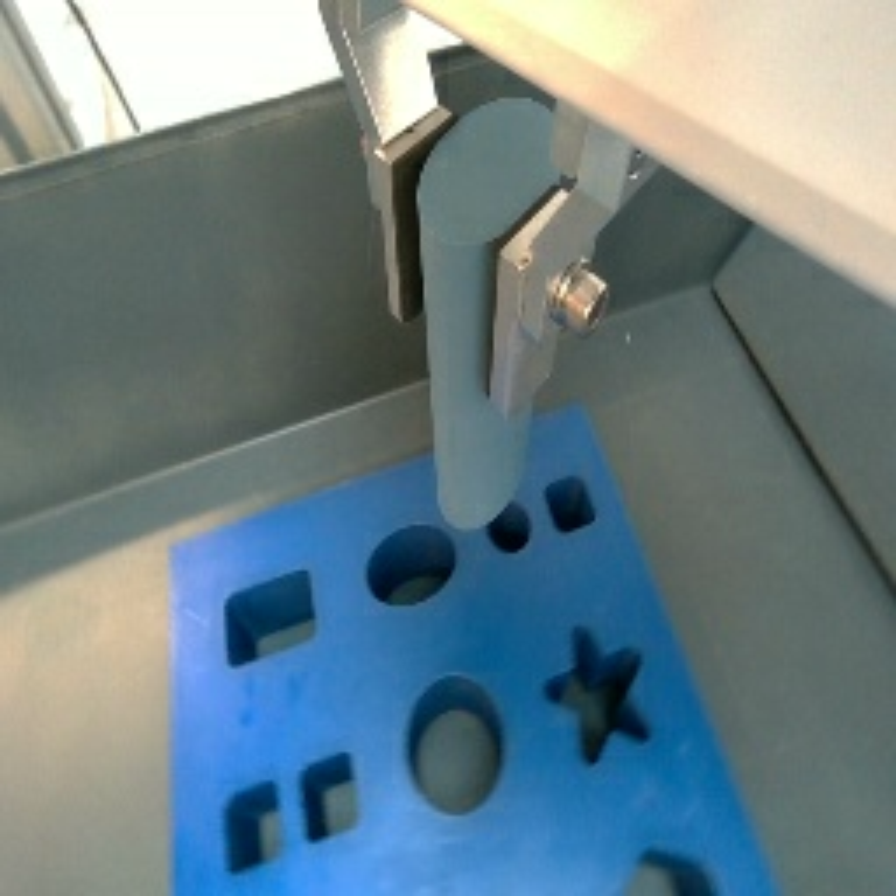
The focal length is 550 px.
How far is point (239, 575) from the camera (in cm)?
27.0
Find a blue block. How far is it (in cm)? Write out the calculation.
Pixel: (323, 642)
Endpoints: (173, 652), (680, 652)
Apparent span = 680 - 173 = 507 px
Real span: about 23.4 cm
Distance = focal length * real span / apparent span = 550 * 23.4 / 507 = 25.4 cm
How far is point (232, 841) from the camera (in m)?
0.228
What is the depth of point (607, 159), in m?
0.093
